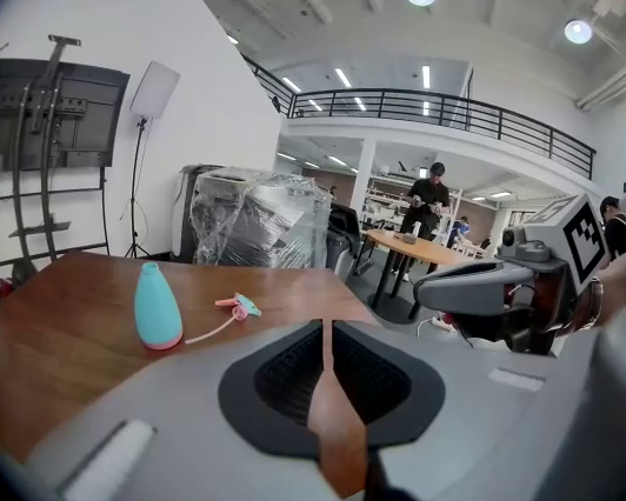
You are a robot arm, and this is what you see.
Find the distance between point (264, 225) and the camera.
0.69m
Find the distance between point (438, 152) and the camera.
2.75m
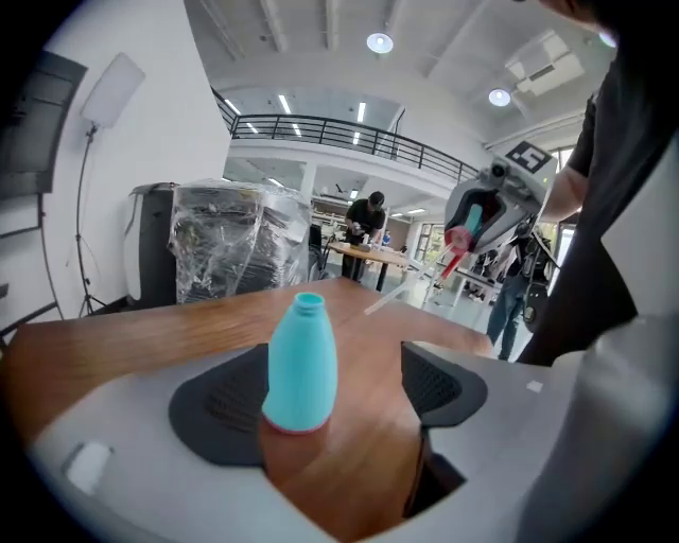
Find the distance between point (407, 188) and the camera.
3.71m
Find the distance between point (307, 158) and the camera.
3.34m
